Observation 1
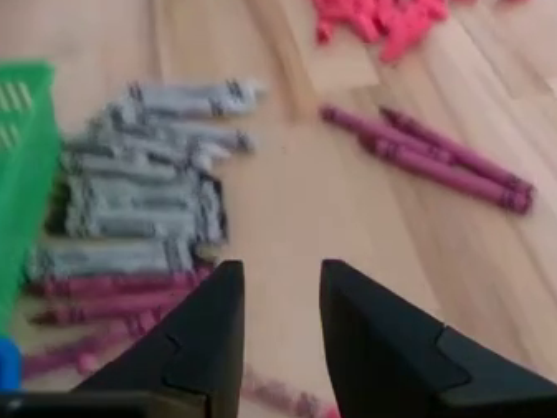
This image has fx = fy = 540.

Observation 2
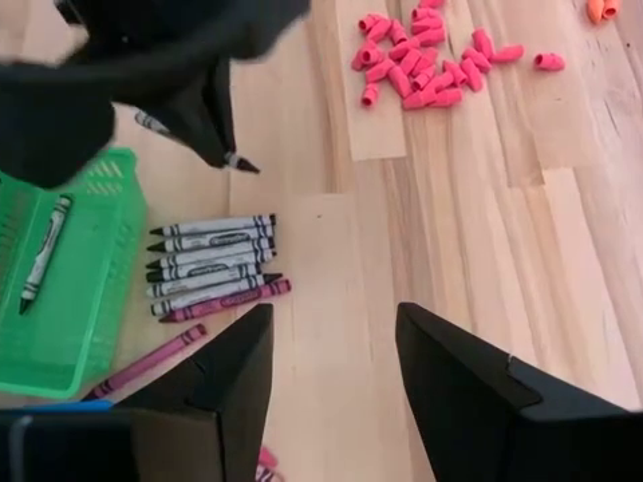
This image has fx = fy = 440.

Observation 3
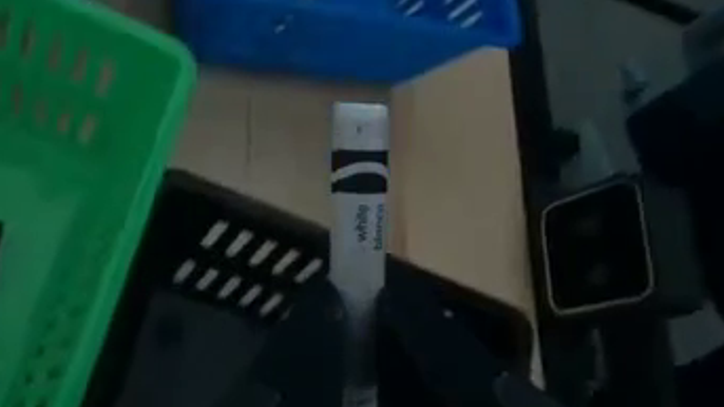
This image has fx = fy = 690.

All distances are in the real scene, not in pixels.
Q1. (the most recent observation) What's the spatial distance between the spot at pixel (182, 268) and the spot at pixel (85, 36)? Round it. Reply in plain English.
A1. About 7 cm, straight-line.

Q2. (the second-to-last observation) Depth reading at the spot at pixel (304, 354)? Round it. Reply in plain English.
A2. It's roughly 28 cm from the lens.

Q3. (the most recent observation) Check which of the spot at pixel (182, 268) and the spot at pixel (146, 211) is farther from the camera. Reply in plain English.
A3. Farther: the spot at pixel (182, 268)

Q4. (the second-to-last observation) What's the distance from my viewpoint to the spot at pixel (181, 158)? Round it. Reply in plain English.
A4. Roughly 33 cm from the viewpoint.

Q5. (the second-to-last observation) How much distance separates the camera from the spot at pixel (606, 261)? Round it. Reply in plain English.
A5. I'd estimate 31 cm.

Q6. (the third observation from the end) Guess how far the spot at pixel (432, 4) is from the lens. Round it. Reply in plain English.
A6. 37 cm.

